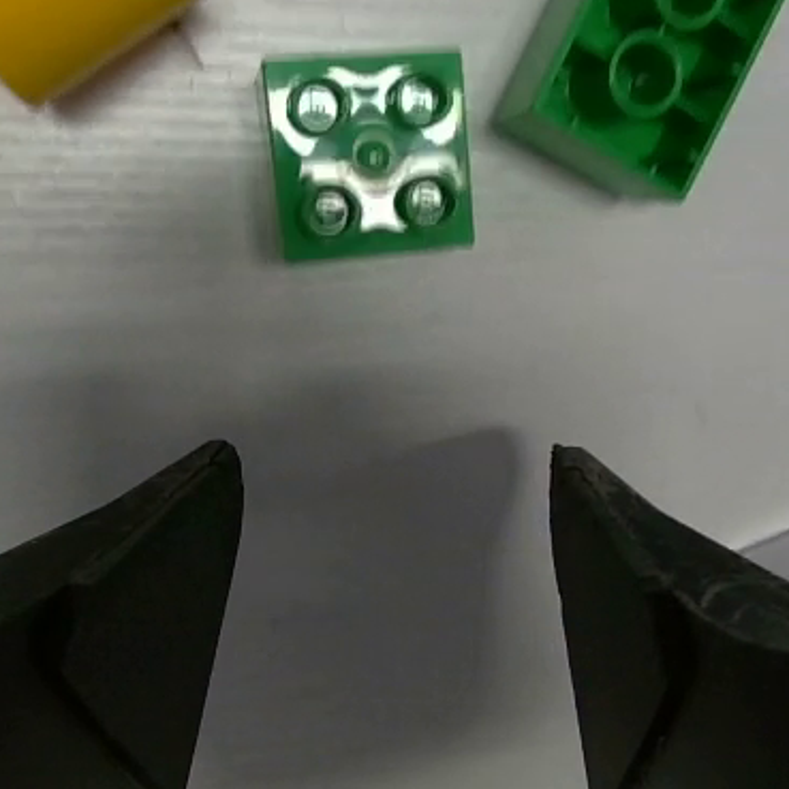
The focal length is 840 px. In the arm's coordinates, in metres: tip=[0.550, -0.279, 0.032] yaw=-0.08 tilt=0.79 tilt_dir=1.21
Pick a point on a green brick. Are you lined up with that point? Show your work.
Green brick: at (368, 127)
Going straight down, the gripper lands at: (377, 448)
Offset right in the picture: about -0.006 m
Offset up in the picture: about 0.057 m
Picture right, in the arm's axes = (cos(yaw), sin(yaw)) = (cos(-0.08), sin(-0.08)) = (0.997, -0.080)
Picture up, in the arm's axes = (-sin(yaw), cos(yaw)) = (0.080, 0.997)
Move = offset right * picture right + offset up * picture up = -0.006 * (0.997, -0.080) + 0.057 * (0.080, 0.997) = (-0.001, 0.057) m
New position = tip + move = (0.550, -0.279) + (-0.001, 0.057) = (0.549, -0.222) m
Length of the move = sqrt((-0.001)^2 + 0.057^2) = 0.057 m
Lined up (within 0.02 m)? 0.057 >= 0.02, so no
